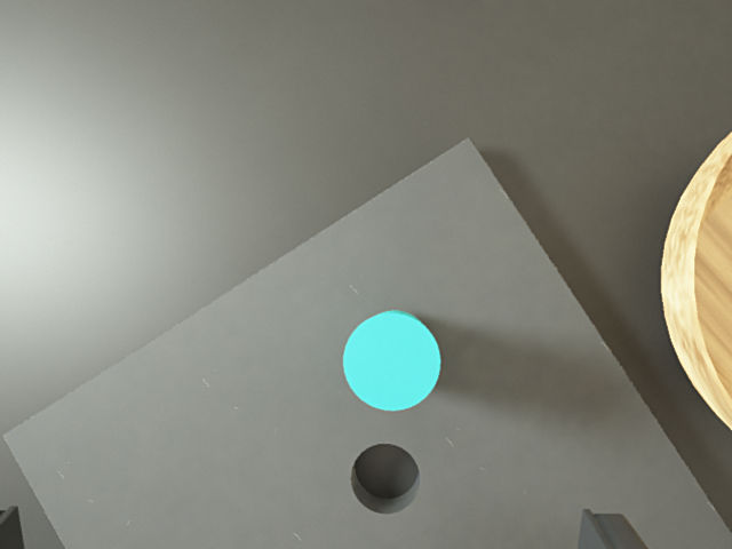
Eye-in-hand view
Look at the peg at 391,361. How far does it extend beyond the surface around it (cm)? 5.4
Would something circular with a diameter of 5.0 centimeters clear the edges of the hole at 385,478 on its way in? Nope.
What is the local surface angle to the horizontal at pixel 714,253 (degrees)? 0
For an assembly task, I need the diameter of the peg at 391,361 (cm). 2.3
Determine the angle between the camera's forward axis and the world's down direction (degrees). 5
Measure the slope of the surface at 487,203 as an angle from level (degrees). 0
